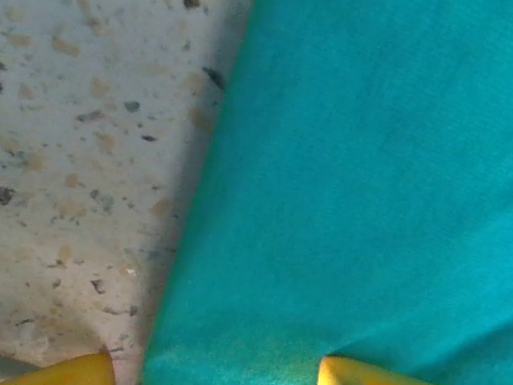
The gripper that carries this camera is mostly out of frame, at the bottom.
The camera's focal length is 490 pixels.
Compute the left/right, up/down and forward/back components of the move to the fabric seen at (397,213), in the hand frame. Right: 26 mm, then up: 40 mm, then back: 5 mm
